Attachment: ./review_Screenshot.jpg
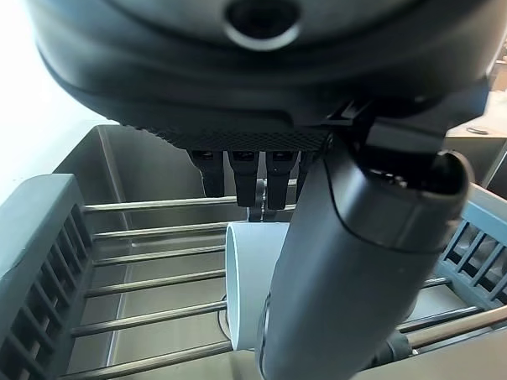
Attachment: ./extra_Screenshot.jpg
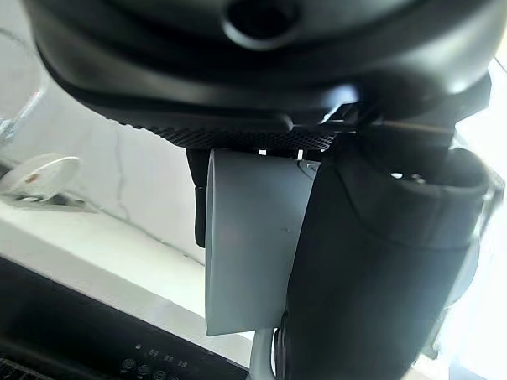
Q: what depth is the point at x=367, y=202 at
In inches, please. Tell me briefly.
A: Roughly 2.4 inches from the viewpoint.
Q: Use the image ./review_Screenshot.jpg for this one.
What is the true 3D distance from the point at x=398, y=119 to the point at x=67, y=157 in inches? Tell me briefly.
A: About 11.6 inches, straight-line.
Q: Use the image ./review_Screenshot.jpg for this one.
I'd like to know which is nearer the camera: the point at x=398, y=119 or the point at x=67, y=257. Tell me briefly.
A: Looks like the point at x=398, y=119.
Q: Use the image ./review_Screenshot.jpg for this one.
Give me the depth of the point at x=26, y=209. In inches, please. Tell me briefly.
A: Approximately 7.2 inches.
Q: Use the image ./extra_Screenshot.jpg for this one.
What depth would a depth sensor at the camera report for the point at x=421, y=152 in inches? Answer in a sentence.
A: The point at x=421, y=152 sits about 2.3 inches away.
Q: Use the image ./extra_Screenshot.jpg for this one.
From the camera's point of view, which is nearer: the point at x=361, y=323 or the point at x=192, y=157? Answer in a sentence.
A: The point at x=361, y=323 is in front.
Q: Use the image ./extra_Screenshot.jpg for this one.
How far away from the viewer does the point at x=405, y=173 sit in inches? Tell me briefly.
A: Roughly 2.4 inches.
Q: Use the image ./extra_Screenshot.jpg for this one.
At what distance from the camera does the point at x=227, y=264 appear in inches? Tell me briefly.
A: Somewhere near 3.8 inches.
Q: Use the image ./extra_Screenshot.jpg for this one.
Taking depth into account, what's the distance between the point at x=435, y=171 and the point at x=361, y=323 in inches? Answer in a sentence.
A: That's roughly 1.7 inches.
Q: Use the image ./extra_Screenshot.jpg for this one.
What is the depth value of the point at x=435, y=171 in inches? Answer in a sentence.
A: That's 2.3 inches.
